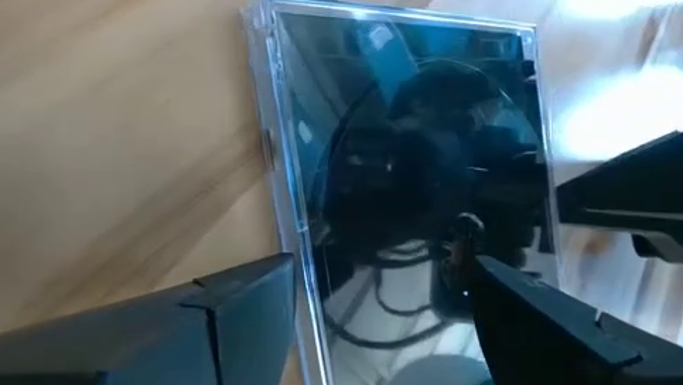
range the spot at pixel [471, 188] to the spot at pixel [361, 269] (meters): 0.052
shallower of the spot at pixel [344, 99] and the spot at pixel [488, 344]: spot at pixel [488, 344]
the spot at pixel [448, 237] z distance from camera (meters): 0.148
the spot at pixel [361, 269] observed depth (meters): 0.127
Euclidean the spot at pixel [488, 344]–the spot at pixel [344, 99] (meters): 0.071
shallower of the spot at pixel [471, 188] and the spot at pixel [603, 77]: spot at pixel [471, 188]
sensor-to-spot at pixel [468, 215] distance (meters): 0.154
